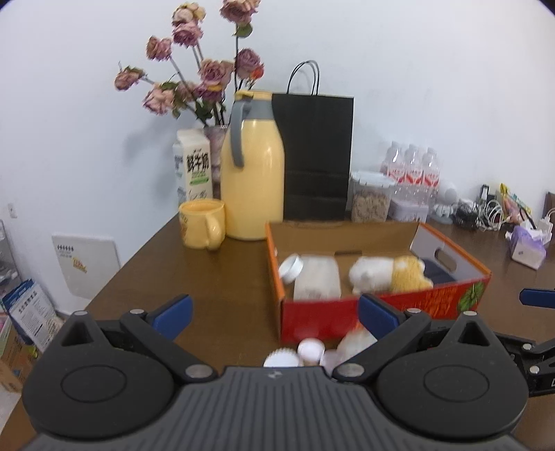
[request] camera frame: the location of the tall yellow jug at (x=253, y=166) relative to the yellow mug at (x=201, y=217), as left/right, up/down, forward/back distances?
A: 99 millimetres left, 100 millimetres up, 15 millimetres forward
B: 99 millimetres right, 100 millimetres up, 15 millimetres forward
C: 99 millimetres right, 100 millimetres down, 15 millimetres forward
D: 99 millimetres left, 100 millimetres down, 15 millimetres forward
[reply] B: 99 millimetres right, 100 millimetres up, 15 millimetres forward
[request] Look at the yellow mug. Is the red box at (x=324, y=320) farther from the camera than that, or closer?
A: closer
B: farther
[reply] A: closer
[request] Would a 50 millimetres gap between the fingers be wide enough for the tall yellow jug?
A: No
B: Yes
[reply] A: No
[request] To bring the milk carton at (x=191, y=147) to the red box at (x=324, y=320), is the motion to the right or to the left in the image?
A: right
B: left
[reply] A: right
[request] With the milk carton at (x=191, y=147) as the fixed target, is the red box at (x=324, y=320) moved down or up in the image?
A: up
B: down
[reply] A: up
